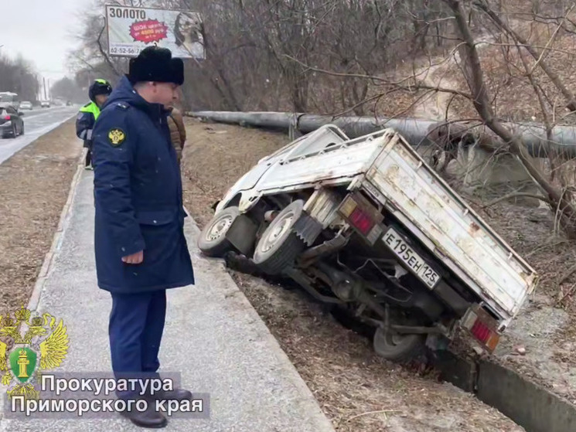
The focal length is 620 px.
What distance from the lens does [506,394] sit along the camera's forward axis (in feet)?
16.8

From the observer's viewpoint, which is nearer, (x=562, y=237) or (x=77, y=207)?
(x=562, y=237)

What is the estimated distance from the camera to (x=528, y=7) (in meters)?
7.05

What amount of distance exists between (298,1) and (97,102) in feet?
22.2

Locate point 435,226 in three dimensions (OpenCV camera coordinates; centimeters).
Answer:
(112, 8, 468)

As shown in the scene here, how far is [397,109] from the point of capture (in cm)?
883

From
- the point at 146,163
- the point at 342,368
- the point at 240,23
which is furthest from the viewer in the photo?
the point at 240,23

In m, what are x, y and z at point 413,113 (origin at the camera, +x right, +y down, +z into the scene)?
(1.63, -1.34, 8.05)

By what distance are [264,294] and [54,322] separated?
220 cm

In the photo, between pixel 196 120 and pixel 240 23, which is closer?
pixel 240 23

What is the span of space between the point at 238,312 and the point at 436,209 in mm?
1886

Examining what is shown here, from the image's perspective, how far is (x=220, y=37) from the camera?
76.8 feet

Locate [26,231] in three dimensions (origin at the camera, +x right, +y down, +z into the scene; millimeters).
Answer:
(-3362, 199, 7951)

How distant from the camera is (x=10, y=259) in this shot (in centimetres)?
665

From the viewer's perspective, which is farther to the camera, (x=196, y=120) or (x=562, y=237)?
(x=196, y=120)

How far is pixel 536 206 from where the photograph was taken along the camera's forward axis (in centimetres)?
873

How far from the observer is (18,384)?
3814 mm

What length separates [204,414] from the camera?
142 inches

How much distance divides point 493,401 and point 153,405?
9.91 feet

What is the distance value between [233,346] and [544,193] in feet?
14.6

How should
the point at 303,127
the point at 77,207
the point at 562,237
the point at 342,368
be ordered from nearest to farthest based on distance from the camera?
1. the point at 342,368
2. the point at 562,237
3. the point at 77,207
4. the point at 303,127

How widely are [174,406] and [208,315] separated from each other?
1641mm

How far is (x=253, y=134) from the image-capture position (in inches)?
727
